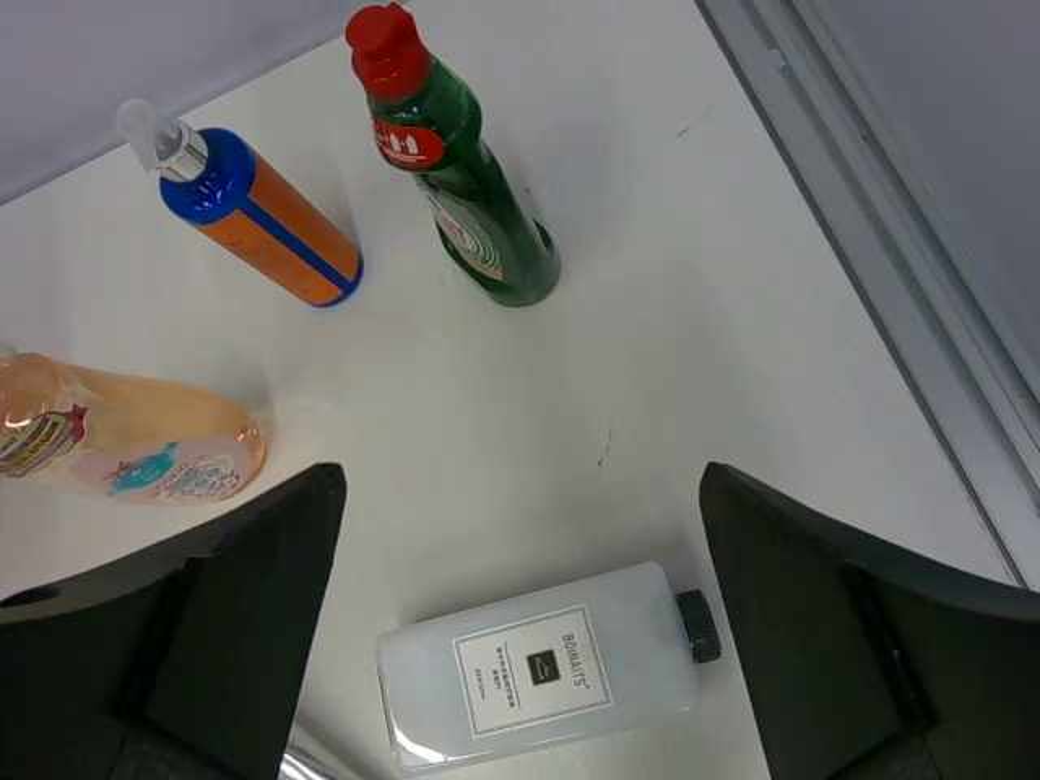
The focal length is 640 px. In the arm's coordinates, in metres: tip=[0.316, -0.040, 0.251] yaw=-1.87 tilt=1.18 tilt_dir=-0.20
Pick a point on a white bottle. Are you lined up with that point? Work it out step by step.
White bottle: at (582, 658)
Spot straight below the gripper: (623, 548)
Offset right in the picture ≈ -0.018 m
Offset up in the picture ≈ -0.057 m
Picture right, in the arm's axes = (cos(yaw), sin(yaw)) = (cos(-1.87), sin(-1.87)) = (-0.295, -0.956)
Picture up, in the arm's axes = (-sin(yaw), cos(yaw)) = (0.956, -0.295)
Move = offset right * picture right + offset up * picture up = -0.018 * (-0.295, -0.956) + (-0.057) * (0.956, -0.295) = (-0.049, 0.034) m
Target = tip + move = (0.316, -0.040) + (-0.049, 0.034) = (0.267, -0.006) m
Distance to move = sqrt((-0.049)^2 + 0.034^2) = 0.060 m
Lined up (within 0.02 m)? 0.060 >= 0.02, so no
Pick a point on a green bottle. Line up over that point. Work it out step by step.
Green bottle: at (424, 109)
Spot straight below the gripper: (623, 548)
Offset right in the picture ≈ -0.055 m
Offset up in the picture ≈ 0.168 m
Picture right, in the arm's axes = (cos(yaw), sin(yaw)) = (cos(-1.87), sin(-1.87)) = (-0.295, -0.956)
Picture up, in the arm's axes = (-sin(yaw), cos(yaw)) = (0.956, -0.295)
Move = offset right * picture right + offset up * picture up = -0.055 * (-0.295, -0.956) + 0.168 * (0.956, -0.295) = (0.177, 0.003) m
Target = tip + move = (0.316, -0.040) + (0.177, 0.003) = (0.493, -0.037) m
Distance to move = sqrt(0.177^2 + 0.003^2) = 0.177 m
Lined up before the move (within 0.02 m)? 0.177 >= 0.02, so no
